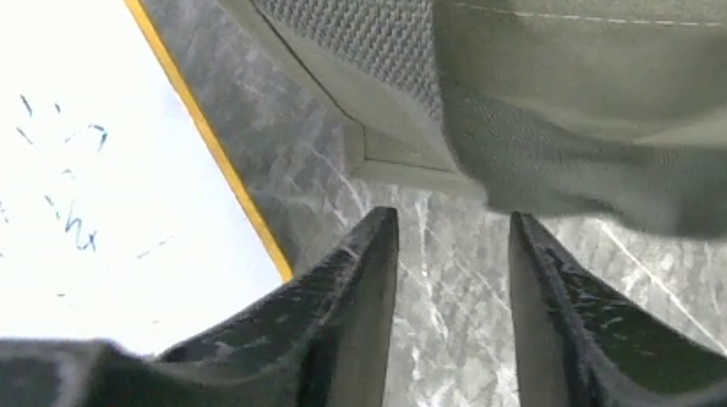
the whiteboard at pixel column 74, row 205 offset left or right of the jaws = Left: 20.0cm.
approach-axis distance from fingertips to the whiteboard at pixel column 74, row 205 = 11.8cm.
